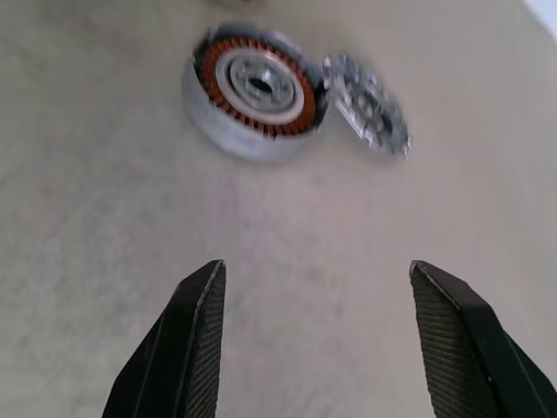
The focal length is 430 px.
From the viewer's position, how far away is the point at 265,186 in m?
0.259

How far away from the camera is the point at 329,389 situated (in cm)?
21.5

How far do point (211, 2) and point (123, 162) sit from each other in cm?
16.4

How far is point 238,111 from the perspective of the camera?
0.244 metres

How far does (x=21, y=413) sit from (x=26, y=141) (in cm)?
12.3

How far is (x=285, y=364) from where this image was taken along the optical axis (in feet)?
0.697

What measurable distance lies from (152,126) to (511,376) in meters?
0.219

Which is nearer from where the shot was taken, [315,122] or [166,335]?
[166,335]

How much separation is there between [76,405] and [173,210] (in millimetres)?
99

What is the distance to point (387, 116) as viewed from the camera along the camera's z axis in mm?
327

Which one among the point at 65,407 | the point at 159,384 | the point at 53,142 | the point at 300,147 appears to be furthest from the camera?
the point at 300,147

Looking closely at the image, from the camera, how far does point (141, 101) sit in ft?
0.815

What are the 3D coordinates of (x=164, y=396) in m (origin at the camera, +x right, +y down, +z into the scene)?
(-0.017, 0.029, 0.066)

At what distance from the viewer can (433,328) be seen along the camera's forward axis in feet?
0.303

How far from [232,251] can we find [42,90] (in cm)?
13.1

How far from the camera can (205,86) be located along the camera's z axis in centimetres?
24.2

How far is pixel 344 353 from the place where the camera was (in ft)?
0.745

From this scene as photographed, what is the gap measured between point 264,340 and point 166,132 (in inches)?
5.01

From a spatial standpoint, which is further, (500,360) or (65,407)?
(65,407)

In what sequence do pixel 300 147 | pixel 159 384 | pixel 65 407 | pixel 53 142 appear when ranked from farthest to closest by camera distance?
pixel 300 147
pixel 53 142
pixel 65 407
pixel 159 384

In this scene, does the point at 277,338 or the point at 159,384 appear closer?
the point at 159,384

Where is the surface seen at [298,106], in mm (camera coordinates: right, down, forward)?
(12, -64, 269)

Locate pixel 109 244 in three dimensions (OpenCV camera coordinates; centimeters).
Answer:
(-7.9, 1.7, 20.1)
